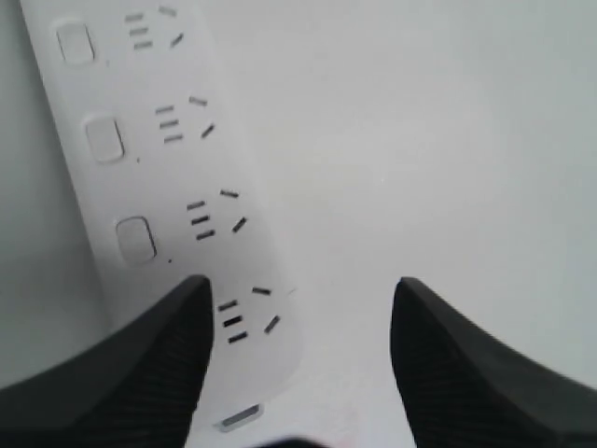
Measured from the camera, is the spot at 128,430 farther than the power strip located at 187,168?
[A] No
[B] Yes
A
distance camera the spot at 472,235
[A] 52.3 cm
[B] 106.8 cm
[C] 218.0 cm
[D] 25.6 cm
D
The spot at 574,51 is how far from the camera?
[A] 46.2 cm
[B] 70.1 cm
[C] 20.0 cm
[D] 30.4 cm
D
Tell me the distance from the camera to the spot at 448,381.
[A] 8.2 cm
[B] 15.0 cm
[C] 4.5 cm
A
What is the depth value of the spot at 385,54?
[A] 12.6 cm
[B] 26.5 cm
B
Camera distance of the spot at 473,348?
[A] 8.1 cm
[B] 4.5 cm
A
